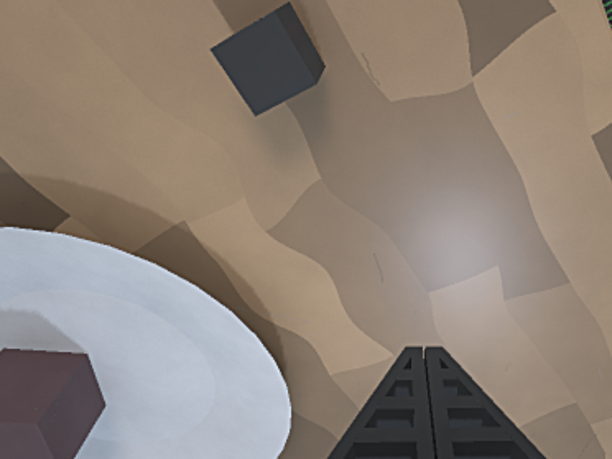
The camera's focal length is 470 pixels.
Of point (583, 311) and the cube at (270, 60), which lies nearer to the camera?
The cube at (270, 60)
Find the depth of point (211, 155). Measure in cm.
23.1 cm
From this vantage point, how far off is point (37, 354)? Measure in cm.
31.4 cm
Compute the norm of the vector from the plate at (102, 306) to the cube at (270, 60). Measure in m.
0.186 m
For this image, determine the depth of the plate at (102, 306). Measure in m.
0.290 m
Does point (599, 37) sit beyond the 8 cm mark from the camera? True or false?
True
